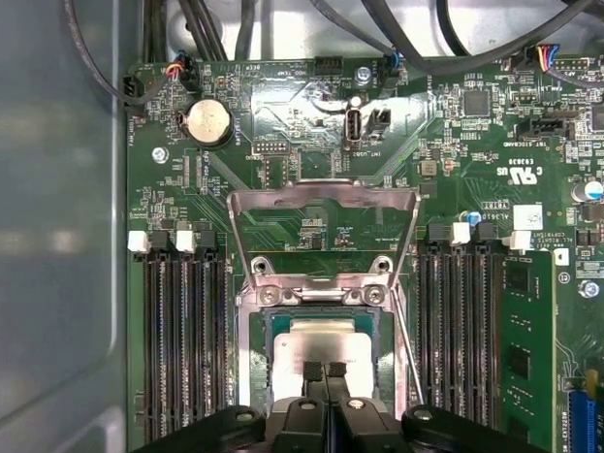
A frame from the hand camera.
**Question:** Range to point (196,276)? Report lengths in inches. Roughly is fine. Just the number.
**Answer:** 7

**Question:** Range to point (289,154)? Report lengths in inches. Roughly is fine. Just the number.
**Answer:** 7

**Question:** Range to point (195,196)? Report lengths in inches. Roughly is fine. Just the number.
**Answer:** 7

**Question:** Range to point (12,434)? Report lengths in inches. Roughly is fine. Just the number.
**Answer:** 4

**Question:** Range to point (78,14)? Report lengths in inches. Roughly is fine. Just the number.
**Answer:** 6

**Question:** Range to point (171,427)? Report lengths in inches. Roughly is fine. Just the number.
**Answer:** 7

